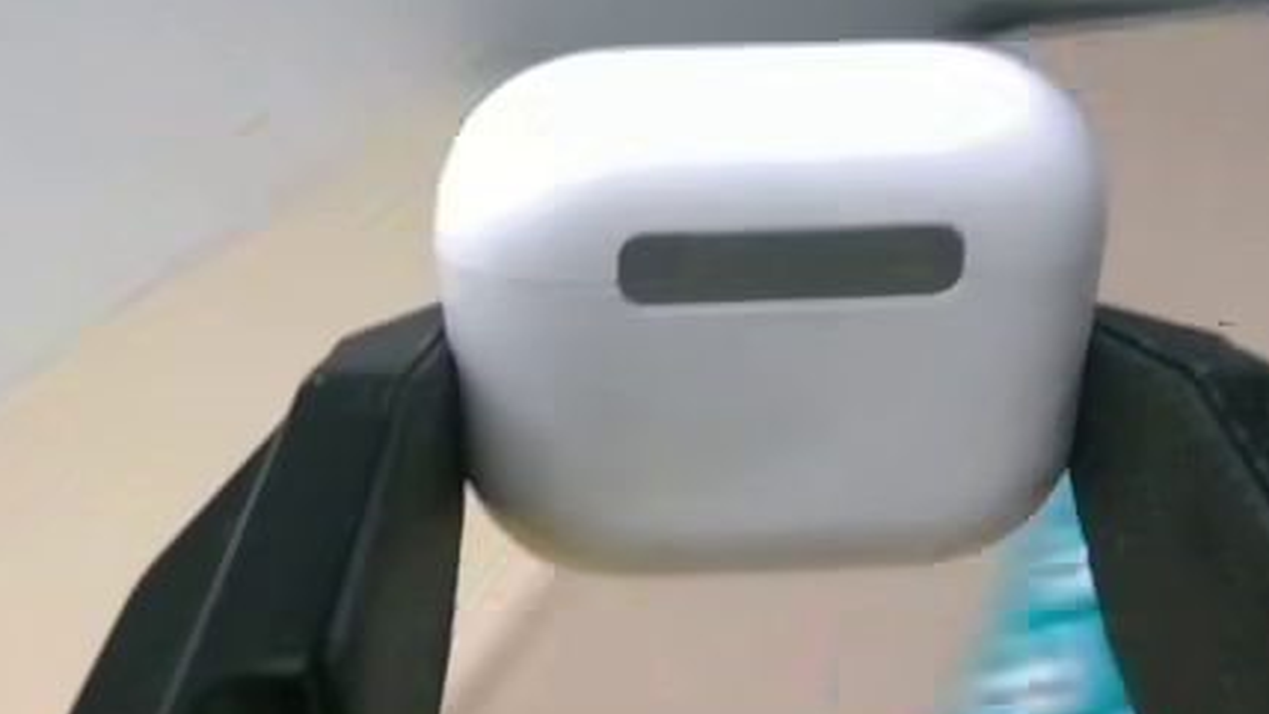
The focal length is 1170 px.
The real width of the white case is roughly five centimetres.
